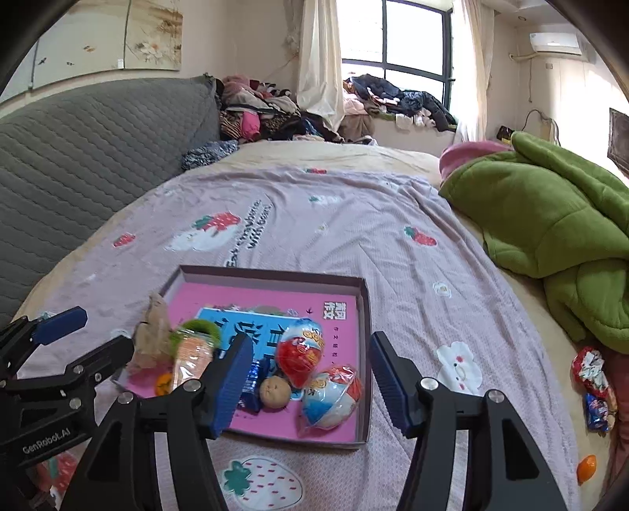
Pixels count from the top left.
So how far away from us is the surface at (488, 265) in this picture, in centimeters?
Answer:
37.5 centimeters.
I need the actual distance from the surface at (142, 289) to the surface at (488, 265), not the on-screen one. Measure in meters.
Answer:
Looks like 0.642 meters.
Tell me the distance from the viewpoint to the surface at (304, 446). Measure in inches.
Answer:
The camera is 7.5 inches from the surface at (304, 446).
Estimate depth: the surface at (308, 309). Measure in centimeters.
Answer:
It's about 32.7 centimeters away.
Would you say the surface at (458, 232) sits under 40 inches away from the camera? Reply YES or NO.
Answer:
YES
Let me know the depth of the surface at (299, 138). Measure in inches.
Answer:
The surface at (299, 138) sits about 60.6 inches away.
